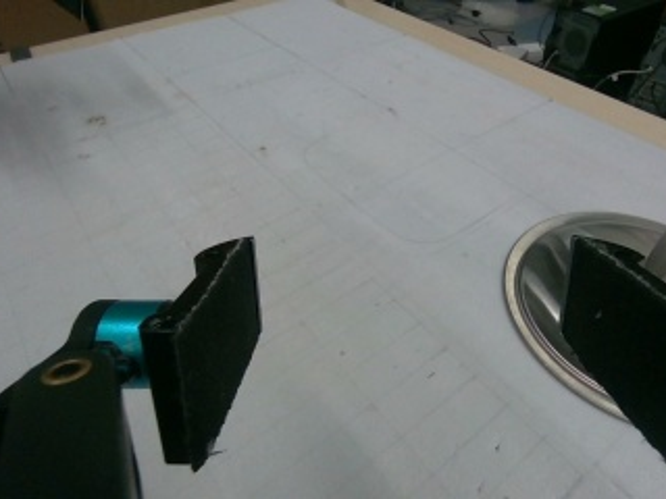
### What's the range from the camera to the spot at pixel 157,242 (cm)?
about 28.9 centimeters

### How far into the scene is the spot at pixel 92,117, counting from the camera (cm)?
about 40.4 centimeters

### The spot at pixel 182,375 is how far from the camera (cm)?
about 6.9 centimeters

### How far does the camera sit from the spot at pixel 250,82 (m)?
about 0.441 meters

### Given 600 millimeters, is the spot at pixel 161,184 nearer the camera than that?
yep

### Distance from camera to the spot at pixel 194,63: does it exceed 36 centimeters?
yep

